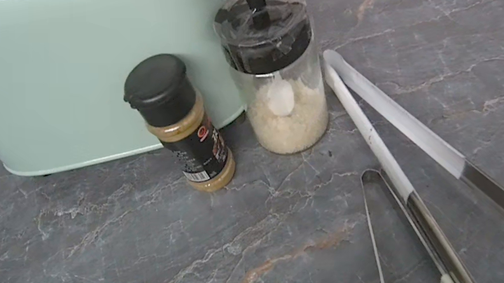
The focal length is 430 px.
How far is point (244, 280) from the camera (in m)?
0.282
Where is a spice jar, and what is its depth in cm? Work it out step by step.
Position in the image: (261, 23)
Endpoints: (231, 64), (313, 34)
Span in the image = √((313 − 231)² + (64 − 34)²) = 87 px
Actual span ≈ 5.6 cm
Depth = focal length × actual span ÷ span in the image = 430 × 5.6 ÷ 87 = 27.7 cm
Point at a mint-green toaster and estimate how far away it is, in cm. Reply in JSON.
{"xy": [23, 44], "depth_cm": 27.2}
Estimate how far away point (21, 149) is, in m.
0.332
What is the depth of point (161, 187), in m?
0.343
